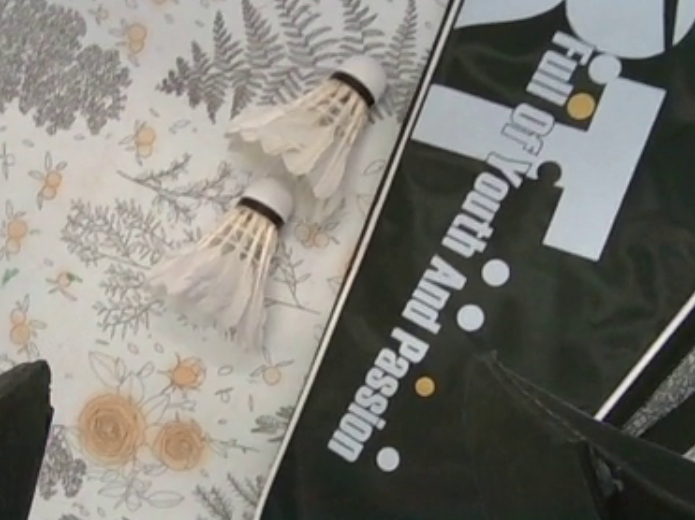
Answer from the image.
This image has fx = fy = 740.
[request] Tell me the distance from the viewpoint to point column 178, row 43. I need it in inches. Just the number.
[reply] 15.9
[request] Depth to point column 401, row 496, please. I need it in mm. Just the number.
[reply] 346
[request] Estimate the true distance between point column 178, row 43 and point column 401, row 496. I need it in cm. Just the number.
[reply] 26.6
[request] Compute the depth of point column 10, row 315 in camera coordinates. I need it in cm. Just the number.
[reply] 40.7
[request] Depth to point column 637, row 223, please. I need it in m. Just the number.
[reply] 0.344
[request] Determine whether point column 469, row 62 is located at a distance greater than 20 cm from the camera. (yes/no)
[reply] Yes
